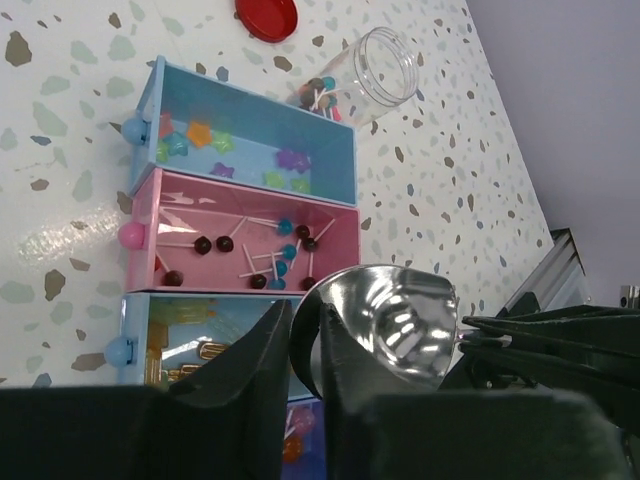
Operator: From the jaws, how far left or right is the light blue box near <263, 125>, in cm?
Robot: left: 4.4
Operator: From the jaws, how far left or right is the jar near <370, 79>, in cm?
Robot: right: 4.4
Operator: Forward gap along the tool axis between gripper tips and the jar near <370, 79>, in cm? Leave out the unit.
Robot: 21.7
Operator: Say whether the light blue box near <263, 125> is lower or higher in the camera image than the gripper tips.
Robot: higher
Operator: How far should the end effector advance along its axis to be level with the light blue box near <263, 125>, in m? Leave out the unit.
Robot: 0.218
